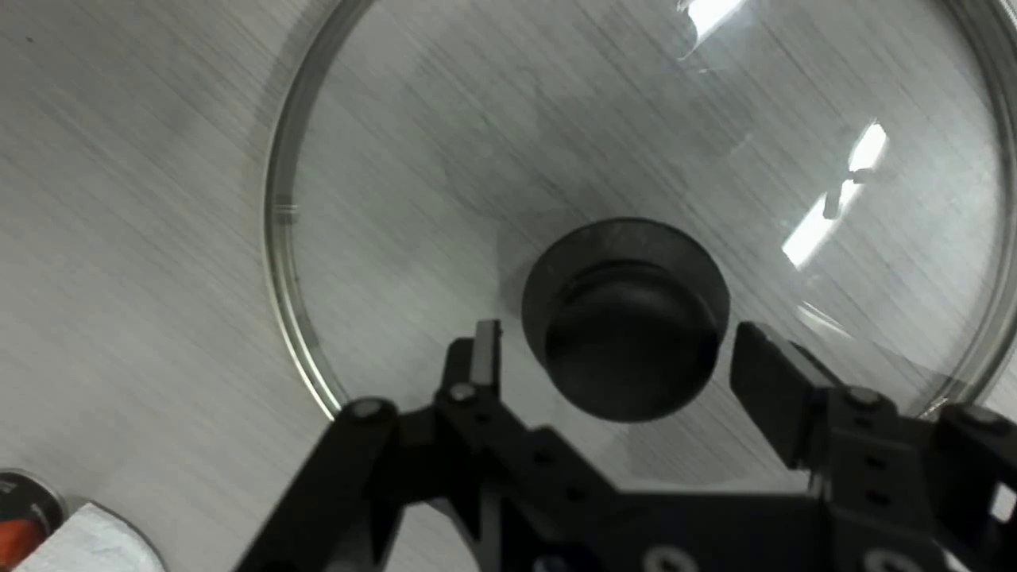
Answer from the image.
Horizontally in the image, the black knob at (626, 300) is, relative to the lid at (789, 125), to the left.
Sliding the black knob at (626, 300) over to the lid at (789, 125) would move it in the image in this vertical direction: up.
